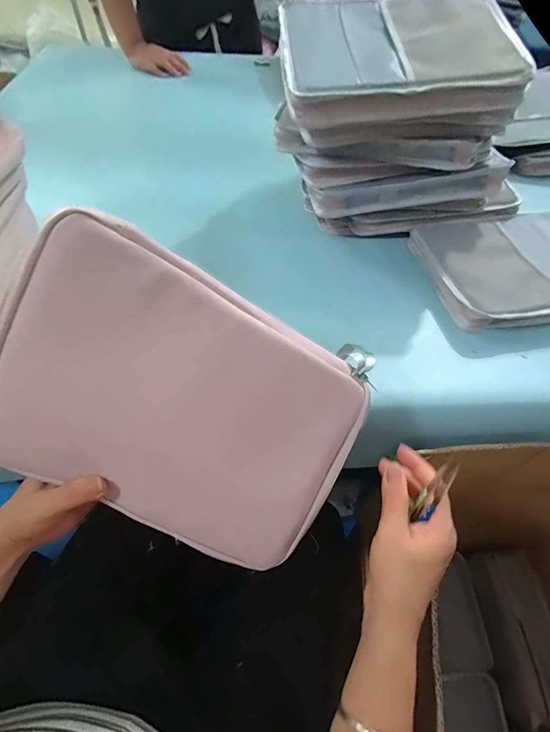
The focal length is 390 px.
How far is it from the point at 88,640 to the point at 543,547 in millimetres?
777

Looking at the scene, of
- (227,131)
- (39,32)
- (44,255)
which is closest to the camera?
(44,255)

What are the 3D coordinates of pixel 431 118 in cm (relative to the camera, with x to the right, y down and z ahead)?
(20.0, -31.3, 50.2)

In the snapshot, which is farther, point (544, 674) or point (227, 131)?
point (227, 131)

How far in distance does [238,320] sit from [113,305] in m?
0.09

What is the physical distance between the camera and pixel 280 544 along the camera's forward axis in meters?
0.35

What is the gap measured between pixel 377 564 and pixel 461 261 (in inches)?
17.20

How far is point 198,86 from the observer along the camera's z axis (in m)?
1.05

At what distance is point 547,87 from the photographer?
833 mm

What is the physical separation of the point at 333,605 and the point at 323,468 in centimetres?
19.4

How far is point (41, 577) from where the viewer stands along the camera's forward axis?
507 millimetres

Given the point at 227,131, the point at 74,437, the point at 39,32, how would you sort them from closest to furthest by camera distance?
the point at 74,437 < the point at 227,131 < the point at 39,32

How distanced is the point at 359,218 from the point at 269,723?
63.5 centimetres

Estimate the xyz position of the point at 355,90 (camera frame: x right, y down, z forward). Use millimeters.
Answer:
(93, -314, 457)

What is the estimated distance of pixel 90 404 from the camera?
1.050 feet

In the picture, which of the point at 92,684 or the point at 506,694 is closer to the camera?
the point at 92,684

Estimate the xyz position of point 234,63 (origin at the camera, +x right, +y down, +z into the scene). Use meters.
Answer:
(-0.105, -0.815, 1.100)

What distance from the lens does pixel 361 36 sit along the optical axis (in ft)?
1.68

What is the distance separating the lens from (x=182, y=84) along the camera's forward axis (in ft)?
3.42

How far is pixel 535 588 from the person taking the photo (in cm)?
72.7

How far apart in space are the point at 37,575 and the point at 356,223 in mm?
664

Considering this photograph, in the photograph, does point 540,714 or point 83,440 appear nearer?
point 83,440

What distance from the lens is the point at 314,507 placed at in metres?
0.36
